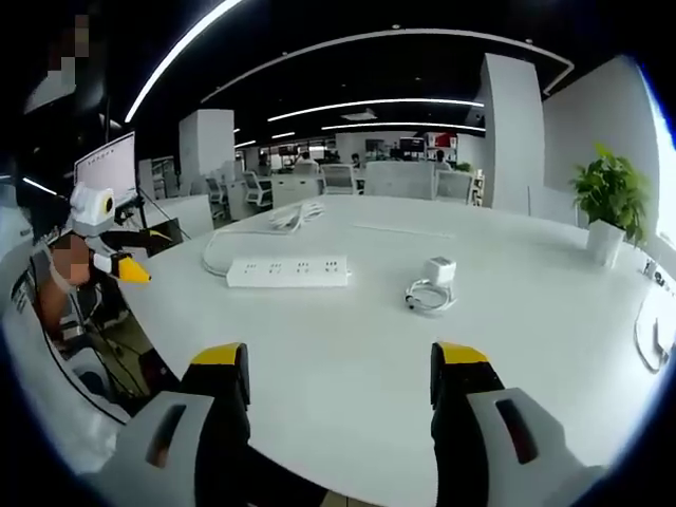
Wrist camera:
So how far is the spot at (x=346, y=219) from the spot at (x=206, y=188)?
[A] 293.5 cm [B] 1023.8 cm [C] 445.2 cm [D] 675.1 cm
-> C
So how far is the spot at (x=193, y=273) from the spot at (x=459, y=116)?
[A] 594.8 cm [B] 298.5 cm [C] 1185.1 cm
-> A
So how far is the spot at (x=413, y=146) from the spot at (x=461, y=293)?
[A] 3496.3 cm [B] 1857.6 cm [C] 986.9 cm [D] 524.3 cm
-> D
